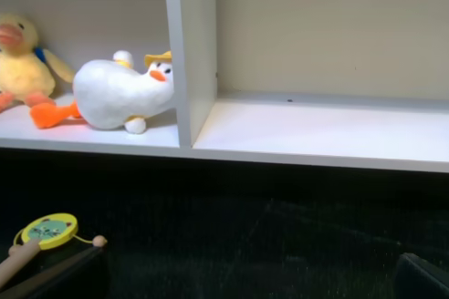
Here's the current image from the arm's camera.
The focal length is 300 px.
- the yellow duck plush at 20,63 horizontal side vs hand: left
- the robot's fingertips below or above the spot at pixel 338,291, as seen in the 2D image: above
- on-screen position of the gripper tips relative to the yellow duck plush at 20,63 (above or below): below
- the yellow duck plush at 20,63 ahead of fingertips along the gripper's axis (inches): 12
